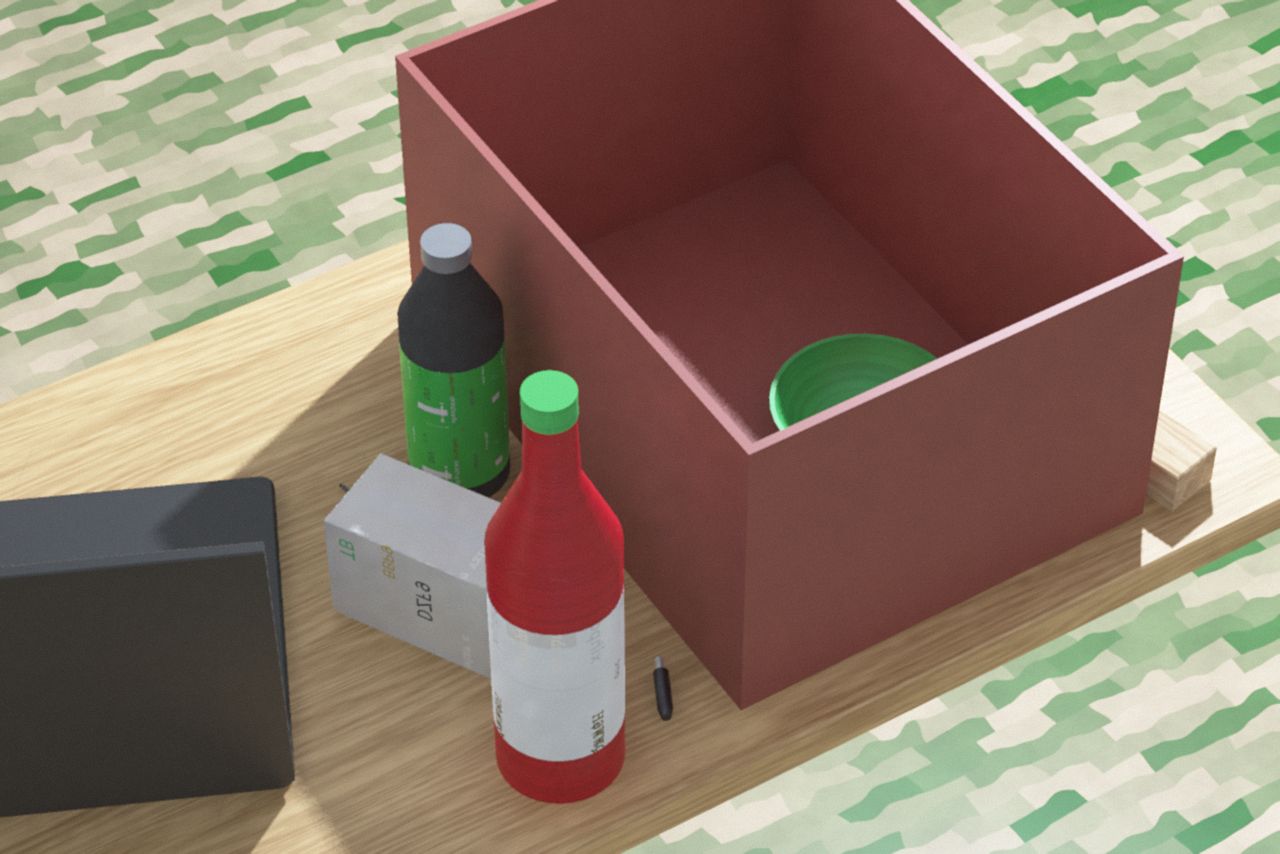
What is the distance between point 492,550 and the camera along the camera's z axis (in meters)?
1.767

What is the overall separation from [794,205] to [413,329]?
0.384 m

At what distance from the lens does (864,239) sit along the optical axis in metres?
2.217

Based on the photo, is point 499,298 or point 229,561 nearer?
point 229,561

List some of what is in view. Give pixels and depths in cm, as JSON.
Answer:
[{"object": "plug", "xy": [663, 689], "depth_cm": 193.5}]

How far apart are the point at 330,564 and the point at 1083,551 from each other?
465mm

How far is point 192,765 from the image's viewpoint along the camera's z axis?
186.4 cm

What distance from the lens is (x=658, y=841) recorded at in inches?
109.97

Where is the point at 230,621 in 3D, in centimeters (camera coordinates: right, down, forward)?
(-22.1, 10.5, 176.1)

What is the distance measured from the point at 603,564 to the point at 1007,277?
430 mm

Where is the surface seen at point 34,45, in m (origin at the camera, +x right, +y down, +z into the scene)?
(-0.656, -0.413, 3.538)

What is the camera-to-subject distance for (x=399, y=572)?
1.928 m

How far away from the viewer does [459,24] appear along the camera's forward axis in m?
3.561

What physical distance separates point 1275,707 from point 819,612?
109.0 centimetres

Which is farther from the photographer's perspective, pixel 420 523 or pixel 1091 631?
pixel 1091 631

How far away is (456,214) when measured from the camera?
2029mm

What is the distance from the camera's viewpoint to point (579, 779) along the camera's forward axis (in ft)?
6.151

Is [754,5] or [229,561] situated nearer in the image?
[229,561]
